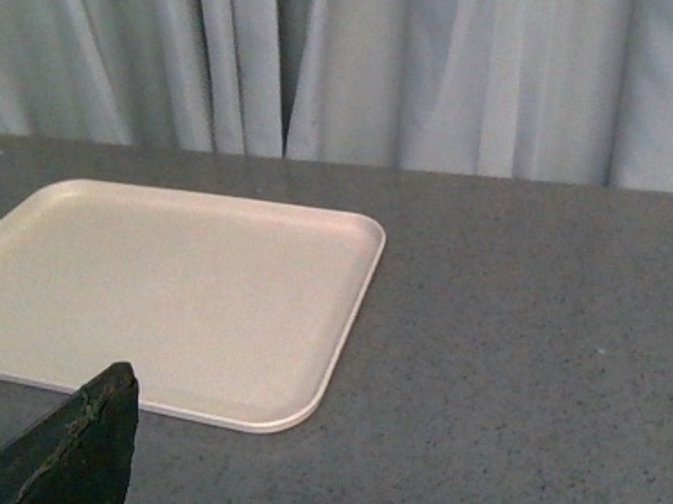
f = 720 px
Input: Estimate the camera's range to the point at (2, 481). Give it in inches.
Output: 3.0in
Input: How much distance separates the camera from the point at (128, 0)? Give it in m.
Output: 0.663m
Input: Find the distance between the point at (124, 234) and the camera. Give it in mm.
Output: 593mm
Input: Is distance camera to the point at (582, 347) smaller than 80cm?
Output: yes
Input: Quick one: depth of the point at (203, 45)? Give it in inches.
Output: 25.9in
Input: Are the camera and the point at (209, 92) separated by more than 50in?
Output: no
